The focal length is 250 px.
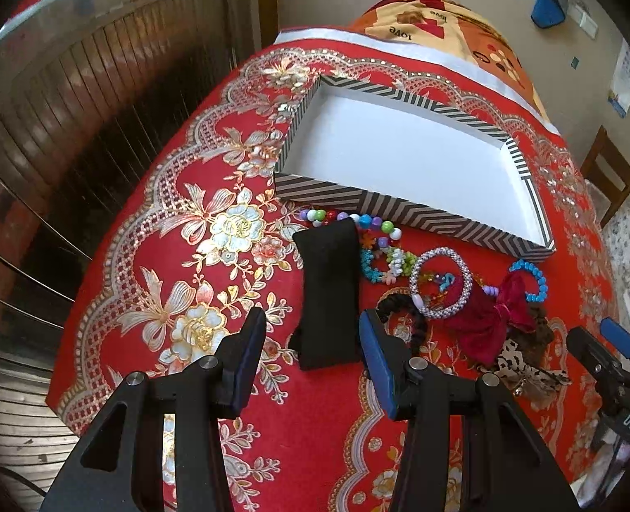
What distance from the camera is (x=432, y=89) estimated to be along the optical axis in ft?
1.153

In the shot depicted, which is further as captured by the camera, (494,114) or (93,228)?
(494,114)

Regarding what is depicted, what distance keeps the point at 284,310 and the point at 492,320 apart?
18.0cm

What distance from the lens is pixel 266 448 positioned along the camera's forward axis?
14.9 cm

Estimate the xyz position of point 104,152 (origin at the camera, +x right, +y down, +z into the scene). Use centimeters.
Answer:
(-32.9, -16.3, 27.3)

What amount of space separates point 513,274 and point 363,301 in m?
0.158

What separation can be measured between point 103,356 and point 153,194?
0.183 meters

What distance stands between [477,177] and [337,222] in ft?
0.782

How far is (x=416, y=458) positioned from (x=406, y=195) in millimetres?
252

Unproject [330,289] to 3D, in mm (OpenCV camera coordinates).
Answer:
(11, 22, 171)

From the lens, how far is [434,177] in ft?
0.891

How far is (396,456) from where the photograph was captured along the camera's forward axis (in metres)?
0.148

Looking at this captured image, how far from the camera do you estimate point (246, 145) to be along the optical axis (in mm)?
279

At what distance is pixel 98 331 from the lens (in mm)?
173

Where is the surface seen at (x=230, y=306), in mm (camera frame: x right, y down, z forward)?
(-68, 41, 196)

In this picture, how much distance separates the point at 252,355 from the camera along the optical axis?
0.090 metres

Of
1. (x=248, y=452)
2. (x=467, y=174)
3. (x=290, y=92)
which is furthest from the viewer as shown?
(x=290, y=92)

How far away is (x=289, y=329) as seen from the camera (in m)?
0.191

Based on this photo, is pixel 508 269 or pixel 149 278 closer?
pixel 149 278

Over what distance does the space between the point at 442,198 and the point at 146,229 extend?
324 mm

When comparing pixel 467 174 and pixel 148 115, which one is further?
pixel 148 115

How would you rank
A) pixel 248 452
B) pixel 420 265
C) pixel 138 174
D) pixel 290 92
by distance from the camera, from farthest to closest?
1. pixel 138 174
2. pixel 290 92
3. pixel 420 265
4. pixel 248 452

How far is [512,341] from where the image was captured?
17.5 centimetres
